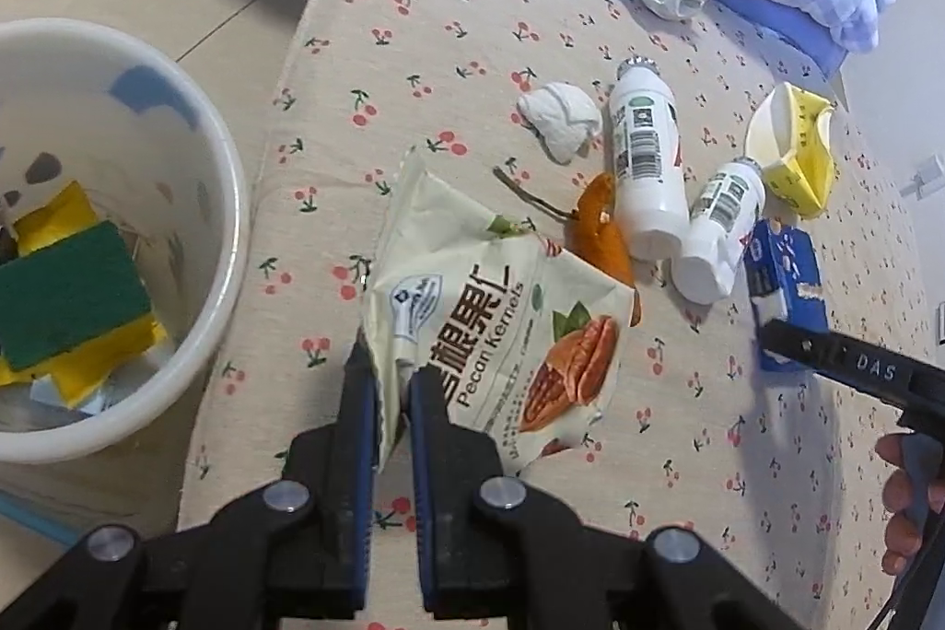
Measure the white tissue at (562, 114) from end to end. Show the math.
Real size ≈ 3.9 cm
Endpoints: (542, 84), (587, 150)
Size in the image = √((587 − 542)² + (150 − 84)²) = 80 px
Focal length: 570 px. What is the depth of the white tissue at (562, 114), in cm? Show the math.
Depth = focal length × real size ÷ size in the image = 570 × 3.9 ÷ 80 = 27.8 cm
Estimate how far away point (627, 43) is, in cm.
33.1
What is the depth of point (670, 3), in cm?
33.4
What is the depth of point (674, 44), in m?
0.36
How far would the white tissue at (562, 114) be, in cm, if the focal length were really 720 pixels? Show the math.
Depth = focal length × real size ÷ size in the image = 720 × 3.9 ÷ 80 = 35.1 cm
